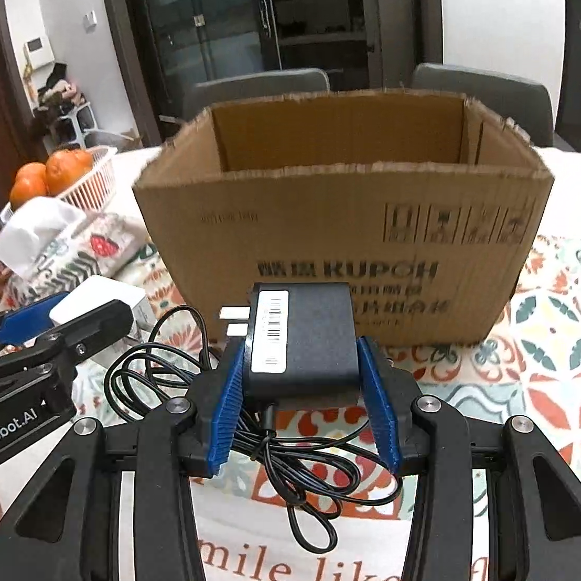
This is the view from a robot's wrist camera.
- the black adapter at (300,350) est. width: 3.9 cm
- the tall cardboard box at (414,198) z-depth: 14.7 cm
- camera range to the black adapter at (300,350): 10.8 cm
